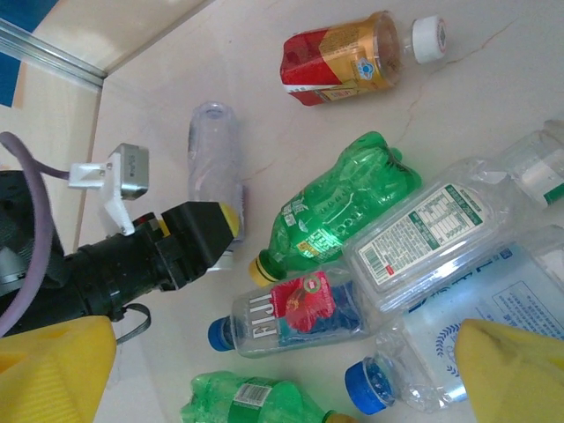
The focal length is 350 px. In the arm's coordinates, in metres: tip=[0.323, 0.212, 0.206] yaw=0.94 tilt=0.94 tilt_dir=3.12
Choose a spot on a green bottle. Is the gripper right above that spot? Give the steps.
Green bottle: pixel (368, 180)
Spot straight below the gripper: (429, 318)
Gap right in the image ≈ -0.032 m
Gap up in the image ≈ 0.091 m
Image right, in the arm's axes = (cos(yaw), sin(yaw)) = (cos(0.94), sin(0.94)) = (0.590, 0.808)
Image up, in the arm's axes = (-sin(yaw), cos(yaw)) = (-0.808, 0.590)
Move = gap right × image right + gap up × image up = -0.032 × (0.590, 0.808) + 0.091 × (-0.808, 0.590) = (-0.092, 0.028) m
Target = tip + move = (0.323, 0.212) + (-0.092, 0.028) = (0.231, 0.240) m
Length of the move = √((-0.092)² + 0.028²) = 0.096 m
Lined up (within 0.02 m)? 0.096 ≥ 0.02, so no
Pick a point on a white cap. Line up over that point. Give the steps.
White cap: pixel (429, 31)
Spot straight below the gripper: (429, 318)
Gap right in the image ≈ 0.017 m
Gap up in the image ≈ 0.194 m
Image right, in the arm's axes = (cos(yaw), sin(yaw)) = (cos(0.94), sin(0.94)) = (0.590, 0.808)
Image up, in the arm's axes = (-sin(yaw), cos(yaw)) = (-0.808, 0.590)
Move = gap right × image right + gap up × image up = 0.017 × (0.590, 0.808) + 0.194 × (-0.808, 0.590) = (-0.147, 0.128) m
Target = tip + move = (0.323, 0.212) + (-0.147, 0.128) = (0.176, 0.340) m
Length of the move = √((-0.147)² + 0.128²) = 0.195 m
Lined up to begin with (within 0.02 m)? 0.195 ≥ 0.02, so no
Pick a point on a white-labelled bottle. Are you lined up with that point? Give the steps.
White-labelled bottle: pixel (214, 147)
Spot straight below the gripper: (429, 318)
Gap right in the image ≈ -0.219 m
Gap up in the image ≈ 0.174 m
Image right, in the arm's axes = (cos(yaw), sin(yaw)) = (cos(0.94), sin(0.94)) = (0.590, 0.808)
Image up, in the arm's axes = (-sin(yaw), cos(yaw)) = (-0.808, 0.590)
Move = gap right × image right + gap up × image up = -0.219 × (0.590, 0.808) + 0.174 × (-0.808, 0.590) = (-0.270, -0.074) m
Target = tip + move = (0.323, 0.212) + (-0.270, -0.074) = (0.053, 0.138) m
Length of the move = √((-0.270)² + (-0.074)²) = 0.280 m
Lined up (within 0.02 m)? 0.280 ≥ 0.02, so no
